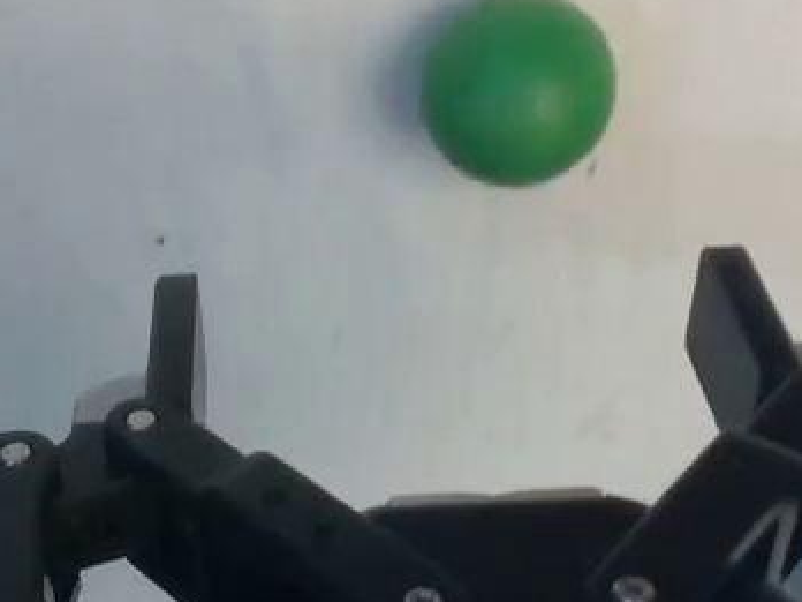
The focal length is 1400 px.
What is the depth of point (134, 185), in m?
0.365
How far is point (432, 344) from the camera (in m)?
0.397
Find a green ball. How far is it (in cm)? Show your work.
Location: (517, 77)
Opposite edges: (454, 23), (584, 153)
Apparent size = √((584 − 454)² + (153 − 23)²) = 184 px
True size ≈ 4.1 cm
Depth = focal length × true size ÷ apparent size = 1400 × 4.1 ÷ 184 = 31.2 cm
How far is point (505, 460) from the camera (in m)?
0.426
